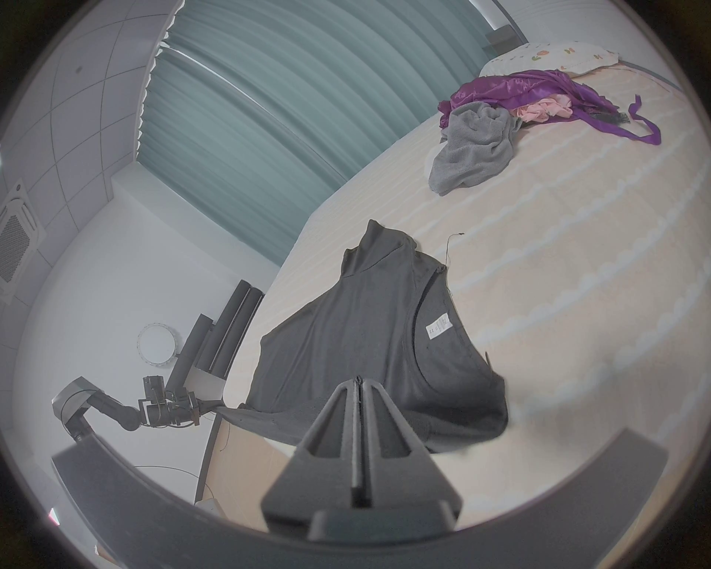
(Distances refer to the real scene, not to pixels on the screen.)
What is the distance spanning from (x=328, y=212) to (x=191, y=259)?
199.9 cm

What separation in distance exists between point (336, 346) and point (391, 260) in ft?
0.619

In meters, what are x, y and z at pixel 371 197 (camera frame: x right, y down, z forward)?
(0.063, -0.323, 0.673)

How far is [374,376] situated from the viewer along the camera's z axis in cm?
24.0

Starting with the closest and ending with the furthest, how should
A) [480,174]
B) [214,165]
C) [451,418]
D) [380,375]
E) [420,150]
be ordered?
[451,418], [380,375], [480,174], [420,150], [214,165]

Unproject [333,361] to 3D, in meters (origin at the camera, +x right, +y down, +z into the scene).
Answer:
(-0.037, 0.133, 0.317)

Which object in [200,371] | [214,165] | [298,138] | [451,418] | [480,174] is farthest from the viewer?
[200,371]

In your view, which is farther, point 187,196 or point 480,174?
point 187,196

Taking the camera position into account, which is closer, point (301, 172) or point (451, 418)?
point (451, 418)

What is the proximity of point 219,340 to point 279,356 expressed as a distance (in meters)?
1.947

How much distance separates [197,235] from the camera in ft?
6.396

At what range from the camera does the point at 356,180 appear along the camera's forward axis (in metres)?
1.093

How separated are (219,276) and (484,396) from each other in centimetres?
266.8

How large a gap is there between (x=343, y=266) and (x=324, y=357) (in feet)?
0.724

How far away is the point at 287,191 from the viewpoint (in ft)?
5.475

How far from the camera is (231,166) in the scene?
1.473m

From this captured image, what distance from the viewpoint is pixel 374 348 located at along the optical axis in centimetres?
27.1

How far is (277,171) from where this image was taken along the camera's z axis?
1.504 meters

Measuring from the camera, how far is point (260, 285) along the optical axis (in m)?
2.425

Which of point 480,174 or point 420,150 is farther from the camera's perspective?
point 420,150

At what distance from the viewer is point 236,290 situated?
2143mm

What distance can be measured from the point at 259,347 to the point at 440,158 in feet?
2.618

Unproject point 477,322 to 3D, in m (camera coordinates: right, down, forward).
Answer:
(0.134, 0.041, 0.187)
